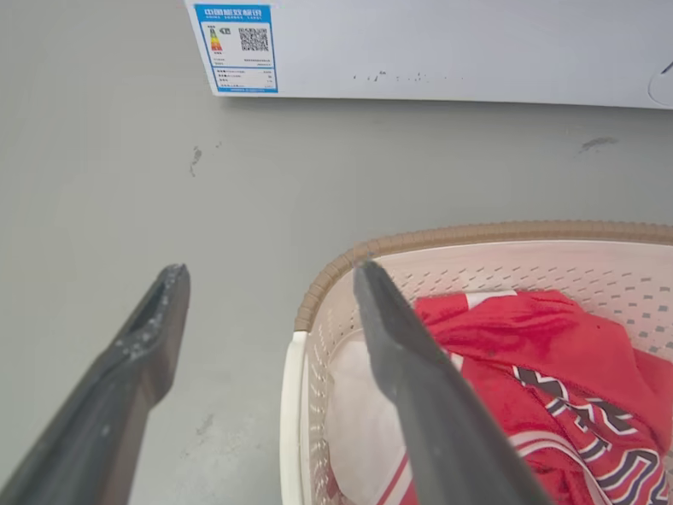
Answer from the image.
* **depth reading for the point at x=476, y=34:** 39.6 centimetres
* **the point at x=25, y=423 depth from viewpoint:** 35.6 centimetres
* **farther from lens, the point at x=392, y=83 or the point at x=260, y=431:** the point at x=392, y=83
